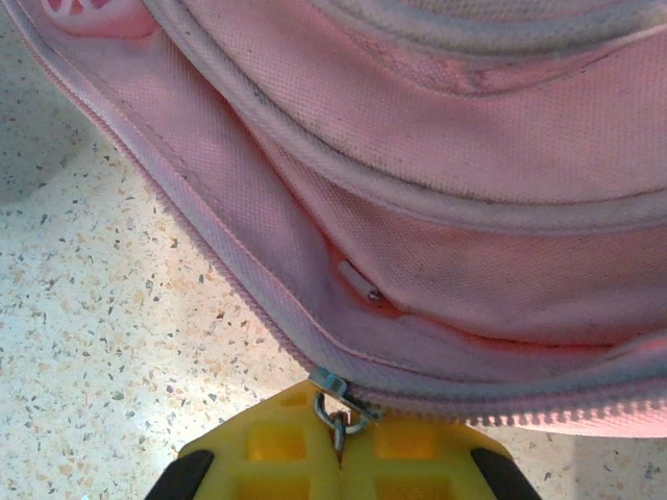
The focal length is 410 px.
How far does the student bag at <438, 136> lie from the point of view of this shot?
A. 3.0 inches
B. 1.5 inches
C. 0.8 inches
A
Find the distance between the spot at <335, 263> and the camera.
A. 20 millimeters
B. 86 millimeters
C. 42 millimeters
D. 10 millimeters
B
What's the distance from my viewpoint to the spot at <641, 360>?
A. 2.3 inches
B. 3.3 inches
A
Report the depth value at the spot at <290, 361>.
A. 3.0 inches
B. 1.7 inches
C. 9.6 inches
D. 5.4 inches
D
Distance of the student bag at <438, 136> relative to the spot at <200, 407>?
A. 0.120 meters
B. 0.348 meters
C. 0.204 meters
A
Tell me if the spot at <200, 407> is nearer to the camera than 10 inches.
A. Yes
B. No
A
